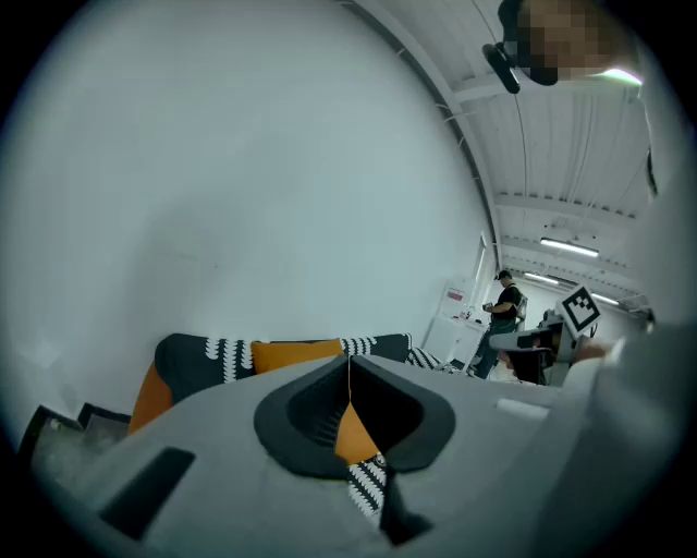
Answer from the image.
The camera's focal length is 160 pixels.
- Which object, the surface at [443, 223] or the pillow at [296, 354], has more distance to the camera?
- The surface at [443, 223] is farther.
- Estimate, in the real 3D scene, the distance from the surface at [443, 223] to the pillow at [296, 354].
- Estimated: 1670 mm.
- I'd like the distance from the camera to the surface at [424, 146].
- That's 1071 mm.
- What distance separates the surface at [323, 255] from the camera?
- Around 741 mm.
- Tell me: the surface at [492, 221] or the surface at [249, 216], which is nearer the camera?
- Looks like the surface at [249, 216].
- How far are the surface at [339, 315] and the surface at [492, 221] from each other?
- It comes to 4348 mm.
- How far from the camera would you say the surface at [379, 239] is?
- About 944 mm.
- Range to the surface at [339, 315]?
- The surface at [339, 315] sits about 870 mm away.
